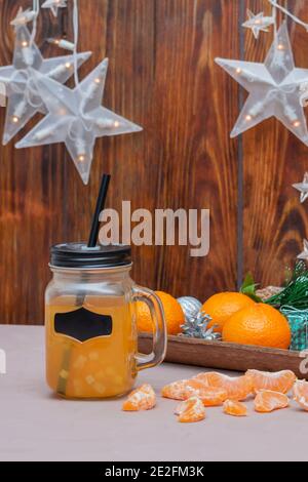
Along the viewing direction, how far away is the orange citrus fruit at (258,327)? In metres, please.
Around 1.238 m.

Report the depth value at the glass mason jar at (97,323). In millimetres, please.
Looks like 1112 mm.

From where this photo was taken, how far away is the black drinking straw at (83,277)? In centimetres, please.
Somewhere near 112.4 cm.

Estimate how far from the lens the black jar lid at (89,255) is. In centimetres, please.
Around 111.5 cm.

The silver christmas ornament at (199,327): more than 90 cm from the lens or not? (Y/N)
Y.

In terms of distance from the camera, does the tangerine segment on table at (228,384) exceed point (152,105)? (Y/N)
N.

